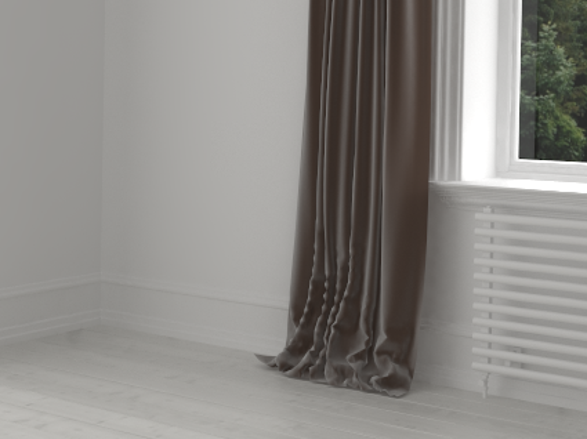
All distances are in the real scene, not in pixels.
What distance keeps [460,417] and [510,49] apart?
1325 millimetres

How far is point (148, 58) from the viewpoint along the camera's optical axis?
4796 mm

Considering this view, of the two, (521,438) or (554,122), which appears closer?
(521,438)

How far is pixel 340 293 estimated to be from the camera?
4299 millimetres

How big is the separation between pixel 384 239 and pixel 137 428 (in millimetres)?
1093

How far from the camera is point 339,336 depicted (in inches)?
168

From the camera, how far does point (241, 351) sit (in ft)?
15.1

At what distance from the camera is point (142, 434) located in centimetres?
348

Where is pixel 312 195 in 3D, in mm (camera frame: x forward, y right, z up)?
(4323, 65, 85)

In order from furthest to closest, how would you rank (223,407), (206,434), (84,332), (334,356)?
(84,332) > (334,356) > (223,407) > (206,434)

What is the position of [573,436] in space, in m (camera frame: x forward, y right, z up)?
(3.69, 0.79, -0.61)

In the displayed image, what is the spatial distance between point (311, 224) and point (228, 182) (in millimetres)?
451

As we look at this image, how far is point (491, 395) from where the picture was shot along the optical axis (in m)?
4.13

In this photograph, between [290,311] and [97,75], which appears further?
[97,75]

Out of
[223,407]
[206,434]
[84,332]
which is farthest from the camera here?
[84,332]

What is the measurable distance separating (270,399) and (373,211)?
0.71 meters

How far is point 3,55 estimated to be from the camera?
4423 mm

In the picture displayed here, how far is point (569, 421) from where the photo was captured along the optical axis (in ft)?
12.6

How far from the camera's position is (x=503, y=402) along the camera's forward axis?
13.3 ft

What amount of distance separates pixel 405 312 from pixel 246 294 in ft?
2.40

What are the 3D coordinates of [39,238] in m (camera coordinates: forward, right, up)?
(4.68, -0.98, -0.08)

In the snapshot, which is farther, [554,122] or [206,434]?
[554,122]

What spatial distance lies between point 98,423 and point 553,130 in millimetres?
1875
